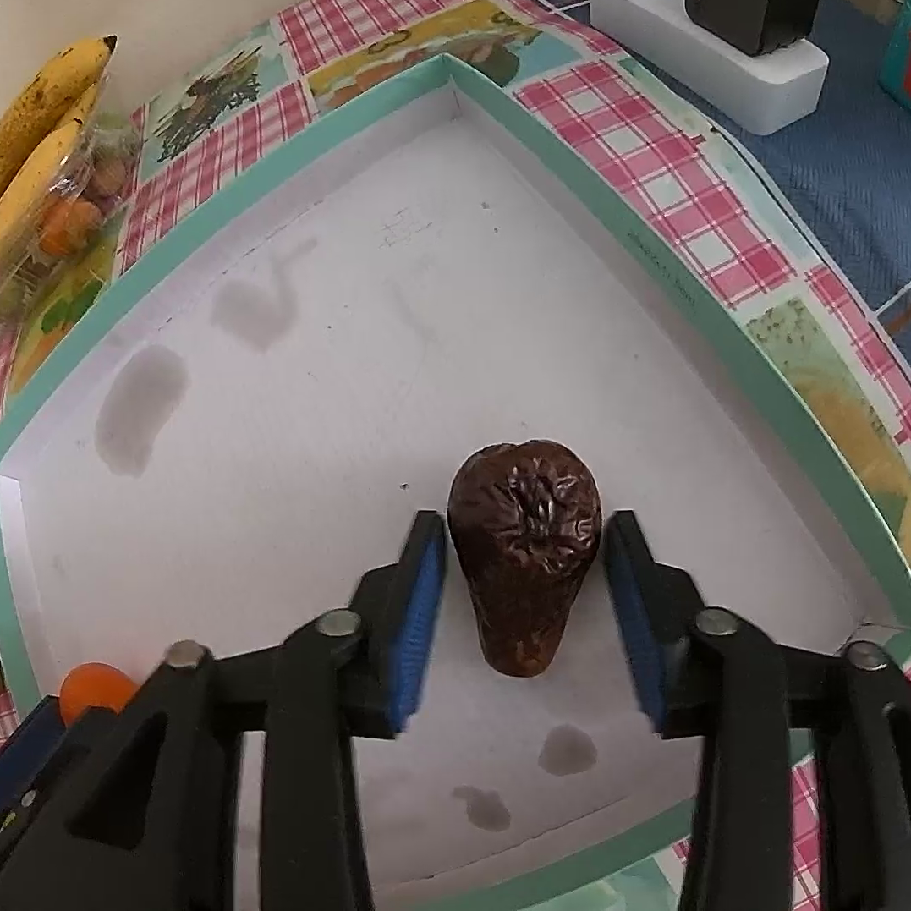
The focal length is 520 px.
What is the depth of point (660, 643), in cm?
7.0
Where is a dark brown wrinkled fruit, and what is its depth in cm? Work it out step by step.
Pixel: (524, 573)
Edge pixels: (463, 573), (600, 538)
Span in the image = √((600 − 463)² + (573 − 538)²) = 141 px
Actual span ≈ 3.1 cm
Distance from the camera = focal length × actual span ÷ span in the image = 520 × 3.1 ÷ 141 = 11.4 cm
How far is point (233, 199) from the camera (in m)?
0.156
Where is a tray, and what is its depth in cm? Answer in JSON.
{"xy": [524, 333], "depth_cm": 14.9}
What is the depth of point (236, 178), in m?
0.152
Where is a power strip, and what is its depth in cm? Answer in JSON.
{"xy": [749, 85], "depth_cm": 15.9}
